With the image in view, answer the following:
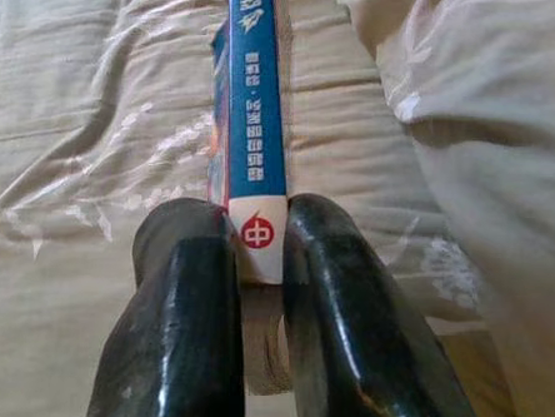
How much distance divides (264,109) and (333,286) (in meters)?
0.053

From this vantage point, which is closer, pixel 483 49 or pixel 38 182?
pixel 483 49

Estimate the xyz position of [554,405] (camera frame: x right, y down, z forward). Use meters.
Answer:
(0.120, 0.086, 0.228)

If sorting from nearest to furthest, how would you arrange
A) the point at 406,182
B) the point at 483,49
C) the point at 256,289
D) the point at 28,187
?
the point at 256,289 → the point at 483,49 → the point at 406,182 → the point at 28,187

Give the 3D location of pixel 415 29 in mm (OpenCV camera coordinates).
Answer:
(92, -121, 339)

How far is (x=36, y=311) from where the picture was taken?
1.129 feet

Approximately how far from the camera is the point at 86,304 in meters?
0.341

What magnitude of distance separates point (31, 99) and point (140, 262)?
0.457 m

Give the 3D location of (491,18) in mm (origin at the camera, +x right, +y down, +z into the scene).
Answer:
(125, -111, 295)

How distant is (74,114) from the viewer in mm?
448

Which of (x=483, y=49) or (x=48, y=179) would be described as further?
(x=48, y=179)

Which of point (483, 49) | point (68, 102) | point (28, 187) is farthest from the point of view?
point (68, 102)

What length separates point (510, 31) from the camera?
283mm

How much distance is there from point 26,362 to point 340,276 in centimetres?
32.3

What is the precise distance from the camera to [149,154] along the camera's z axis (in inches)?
16.13

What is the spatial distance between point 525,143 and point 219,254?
0.224 m

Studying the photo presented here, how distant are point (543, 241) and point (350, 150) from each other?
0.172m

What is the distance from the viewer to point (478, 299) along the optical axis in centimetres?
29.9

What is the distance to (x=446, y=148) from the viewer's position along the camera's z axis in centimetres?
30.0

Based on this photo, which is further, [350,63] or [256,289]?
[350,63]

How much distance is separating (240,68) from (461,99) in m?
0.204

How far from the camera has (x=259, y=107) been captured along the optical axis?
0.362ft

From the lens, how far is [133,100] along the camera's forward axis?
44.7 centimetres
